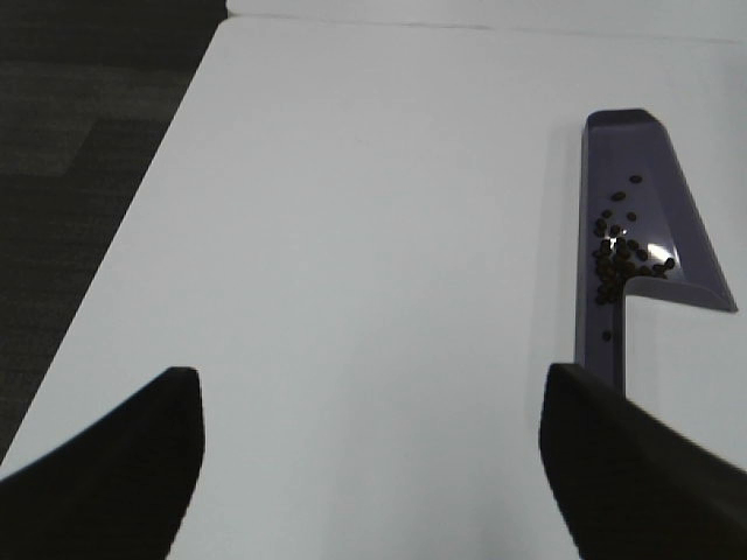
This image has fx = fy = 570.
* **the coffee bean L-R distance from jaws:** right: 19.6 centimetres
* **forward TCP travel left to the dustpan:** 35.0 centimetres
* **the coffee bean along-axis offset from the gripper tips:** 31.7 centimetres
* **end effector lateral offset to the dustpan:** right: 23.7 centimetres
